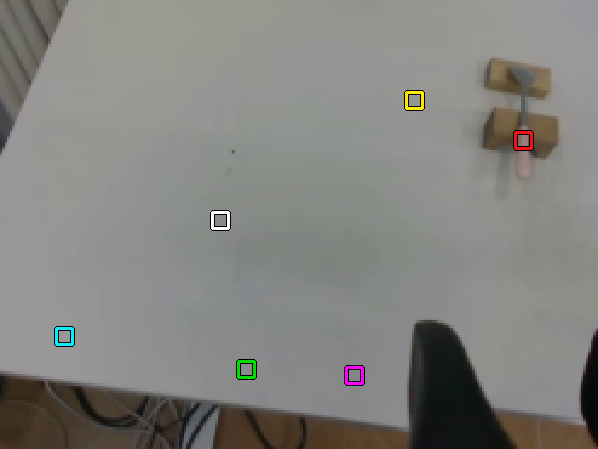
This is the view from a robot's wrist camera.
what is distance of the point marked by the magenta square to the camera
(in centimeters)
The point marked by the magenta square sits about 46.0 cm away.

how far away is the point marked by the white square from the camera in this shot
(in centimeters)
It's roughly 52.0 cm from the lens.

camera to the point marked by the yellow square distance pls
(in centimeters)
Maybe 58.5 cm.

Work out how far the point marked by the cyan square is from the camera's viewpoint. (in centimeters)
Depth: 47.0 cm.

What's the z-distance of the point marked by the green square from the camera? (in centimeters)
The depth is 46.1 cm.

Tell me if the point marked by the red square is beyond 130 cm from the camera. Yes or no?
No.

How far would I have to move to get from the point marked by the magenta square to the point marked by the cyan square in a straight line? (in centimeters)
It comes to 23.7 cm.

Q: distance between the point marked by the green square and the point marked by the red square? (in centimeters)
About 31.7 cm, straight-line.

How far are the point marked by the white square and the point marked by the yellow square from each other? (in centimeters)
Looks like 23.4 cm.

